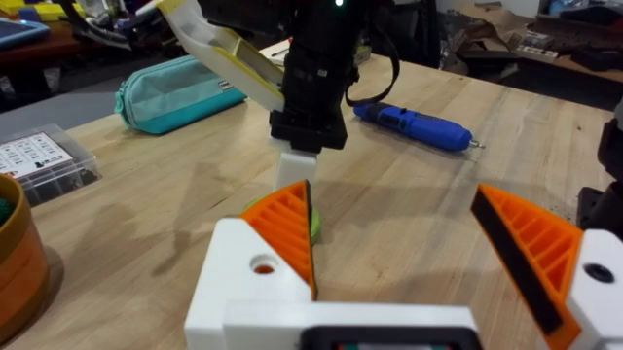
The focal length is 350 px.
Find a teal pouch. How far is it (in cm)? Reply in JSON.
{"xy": [175, 92], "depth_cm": 56.8}
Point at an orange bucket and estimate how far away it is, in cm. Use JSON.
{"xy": [15, 262], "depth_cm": 27.3}
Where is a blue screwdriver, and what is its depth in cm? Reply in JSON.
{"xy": [414, 125], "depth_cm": 57.5}
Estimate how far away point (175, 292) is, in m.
0.334
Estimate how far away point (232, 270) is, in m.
0.104
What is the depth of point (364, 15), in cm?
26.9
